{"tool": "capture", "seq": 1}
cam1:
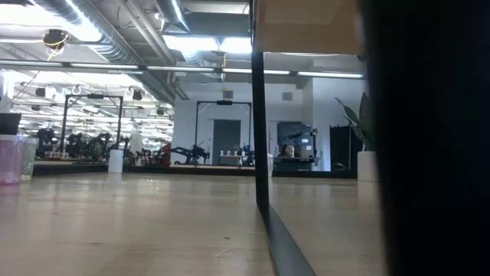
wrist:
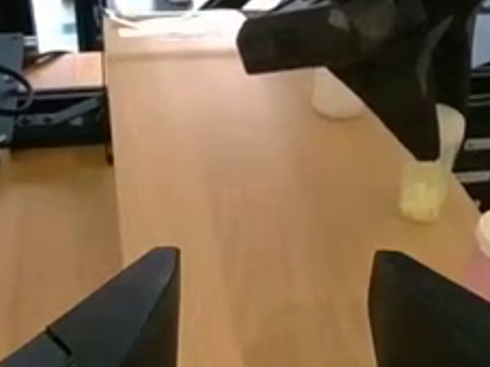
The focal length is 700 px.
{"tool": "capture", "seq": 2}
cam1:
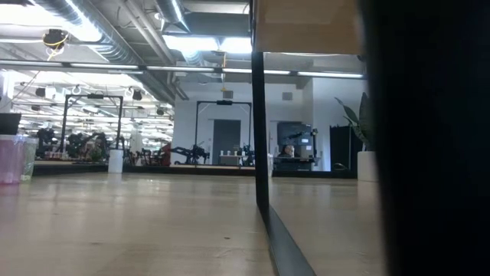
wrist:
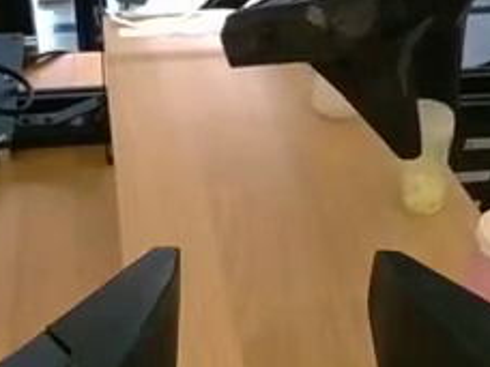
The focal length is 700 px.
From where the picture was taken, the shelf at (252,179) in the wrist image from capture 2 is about 402 mm away.
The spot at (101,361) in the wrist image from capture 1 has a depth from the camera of 68 mm.
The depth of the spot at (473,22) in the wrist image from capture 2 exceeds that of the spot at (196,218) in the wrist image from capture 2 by 2549 mm.
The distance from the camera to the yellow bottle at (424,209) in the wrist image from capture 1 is 382 mm.
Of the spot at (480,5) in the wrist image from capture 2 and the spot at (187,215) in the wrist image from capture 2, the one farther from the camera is the spot at (480,5) in the wrist image from capture 2.
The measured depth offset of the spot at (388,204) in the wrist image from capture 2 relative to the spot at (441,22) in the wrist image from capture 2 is 67 mm.
